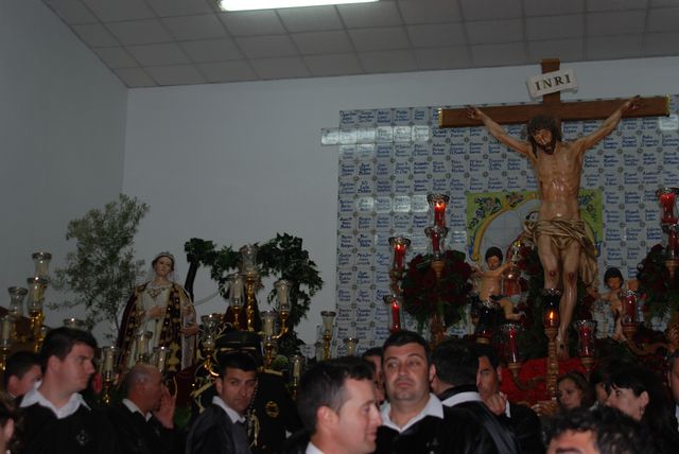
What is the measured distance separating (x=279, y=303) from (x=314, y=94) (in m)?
6.23

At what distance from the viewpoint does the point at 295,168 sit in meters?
12.7

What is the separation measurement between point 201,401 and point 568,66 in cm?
812

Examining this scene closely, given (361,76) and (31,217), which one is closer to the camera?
(31,217)

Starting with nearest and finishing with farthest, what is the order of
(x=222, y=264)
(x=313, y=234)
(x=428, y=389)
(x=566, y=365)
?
(x=428, y=389) < (x=566, y=365) < (x=222, y=264) < (x=313, y=234)

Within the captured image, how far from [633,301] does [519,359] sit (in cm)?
103

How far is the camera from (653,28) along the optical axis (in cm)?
1153

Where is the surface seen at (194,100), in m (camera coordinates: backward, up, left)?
(-13.31, 1.83, 2.09)

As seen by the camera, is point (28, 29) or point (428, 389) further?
point (28, 29)

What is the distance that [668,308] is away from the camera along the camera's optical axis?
760cm

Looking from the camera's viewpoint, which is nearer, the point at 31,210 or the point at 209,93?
the point at 31,210

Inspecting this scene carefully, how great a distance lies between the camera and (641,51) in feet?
39.5

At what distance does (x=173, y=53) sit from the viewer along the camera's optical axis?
41.4 ft

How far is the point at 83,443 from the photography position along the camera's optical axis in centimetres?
428

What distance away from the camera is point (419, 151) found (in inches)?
491

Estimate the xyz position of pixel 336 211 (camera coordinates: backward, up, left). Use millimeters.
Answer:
(-12461, 207, 36)

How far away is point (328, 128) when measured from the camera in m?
12.8

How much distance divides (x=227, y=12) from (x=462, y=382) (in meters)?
8.43

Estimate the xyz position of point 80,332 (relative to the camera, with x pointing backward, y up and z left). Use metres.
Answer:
(-4.57, -0.52, 1.28)

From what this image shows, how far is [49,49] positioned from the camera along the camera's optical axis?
451 inches

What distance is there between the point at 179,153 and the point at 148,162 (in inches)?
18.9

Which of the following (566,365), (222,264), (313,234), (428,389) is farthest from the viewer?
(313,234)

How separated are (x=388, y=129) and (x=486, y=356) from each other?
319 inches
